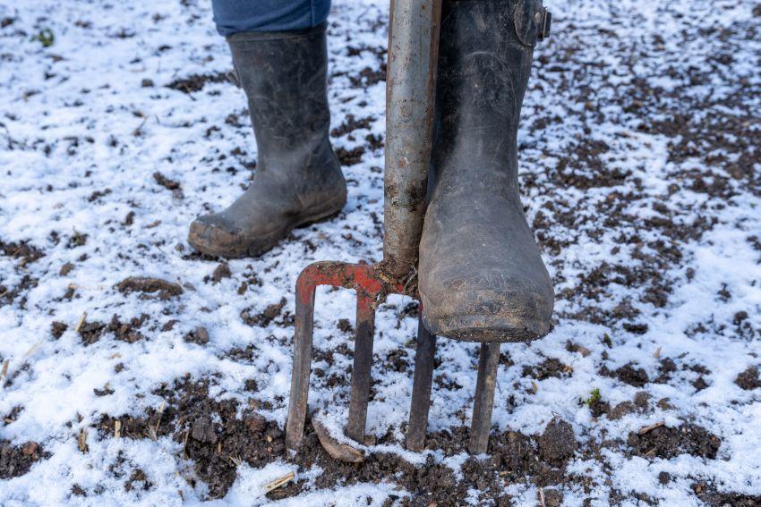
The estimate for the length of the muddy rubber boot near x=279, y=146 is 0.29 m.
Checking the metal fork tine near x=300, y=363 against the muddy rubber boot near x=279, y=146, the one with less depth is the metal fork tine.
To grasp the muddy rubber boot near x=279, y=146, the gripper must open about 0.10 m.
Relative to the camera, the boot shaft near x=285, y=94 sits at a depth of 1.10 m.
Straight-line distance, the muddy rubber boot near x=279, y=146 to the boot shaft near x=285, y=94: 0.08 m.
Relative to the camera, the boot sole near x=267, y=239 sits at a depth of 1.16 m.
